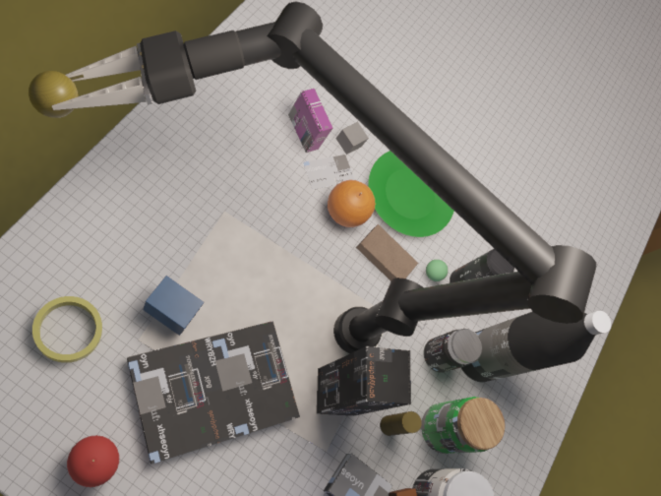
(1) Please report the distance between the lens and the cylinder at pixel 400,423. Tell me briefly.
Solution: About 38.5 inches.
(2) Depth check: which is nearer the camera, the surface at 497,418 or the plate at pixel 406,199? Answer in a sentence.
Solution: The surface at 497,418 is in front.
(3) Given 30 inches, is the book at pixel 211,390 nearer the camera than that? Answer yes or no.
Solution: no
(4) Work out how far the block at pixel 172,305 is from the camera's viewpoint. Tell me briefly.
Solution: Somewhere near 37.0 inches.
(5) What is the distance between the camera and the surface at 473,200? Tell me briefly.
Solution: Maybe 28.0 inches.
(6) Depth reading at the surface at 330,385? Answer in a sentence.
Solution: The depth is 38.2 inches.
